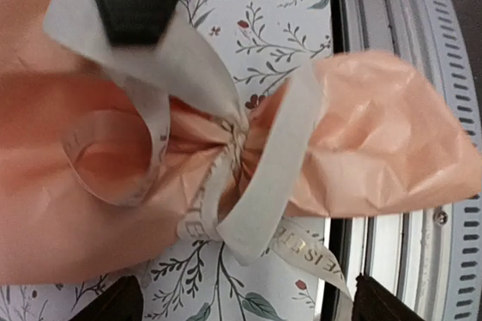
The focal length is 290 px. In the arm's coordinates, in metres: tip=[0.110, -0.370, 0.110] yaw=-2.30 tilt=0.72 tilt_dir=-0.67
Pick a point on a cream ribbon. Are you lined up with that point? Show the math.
Cream ribbon: pixel (79, 30)
Going straight down, the gripper lands at: (254, 261)
Offset right in the image ≈ -0.042 m
Offset up in the image ≈ 0.072 m
Image right, in the arm's axes = (cos(yaw), sin(yaw)) = (cos(-2.30), sin(-2.30)) = (-0.666, -0.746)
Image up, in the arm's axes = (-sin(yaw), cos(yaw)) = (0.746, -0.666)
Move = offset right · image right + offset up · image up = -0.042 · (-0.666, -0.746) + 0.072 · (0.746, -0.666) = (0.082, -0.017) m
New position = tip + move = (0.110, -0.370) + (0.082, -0.017) = (0.192, -0.387) m
Distance to move = √(0.082² + (-0.017)²) = 0.084 m
Lined up (within 0.02 m)? 0.084 ≥ 0.02, so no
